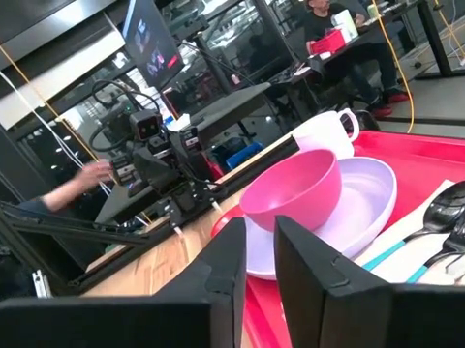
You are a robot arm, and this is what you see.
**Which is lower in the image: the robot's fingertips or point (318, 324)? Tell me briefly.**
In the image, point (318, 324) appears lower than the robot's fingertips.

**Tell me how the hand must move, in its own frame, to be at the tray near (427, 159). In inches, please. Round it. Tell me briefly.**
It's 11 inches right, 3 inches down and 13 inches forward.

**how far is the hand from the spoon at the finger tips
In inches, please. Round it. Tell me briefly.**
Close to 12 inches.

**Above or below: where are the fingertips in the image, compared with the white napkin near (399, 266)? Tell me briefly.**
In the image, the fingertips are above the white napkin near (399, 266).

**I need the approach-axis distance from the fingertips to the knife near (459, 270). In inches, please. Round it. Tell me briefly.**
I'd say 5 inches.

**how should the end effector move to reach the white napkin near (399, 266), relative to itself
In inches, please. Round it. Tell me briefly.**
Should be 6 inches right, 5 inches down and 6 inches forward.

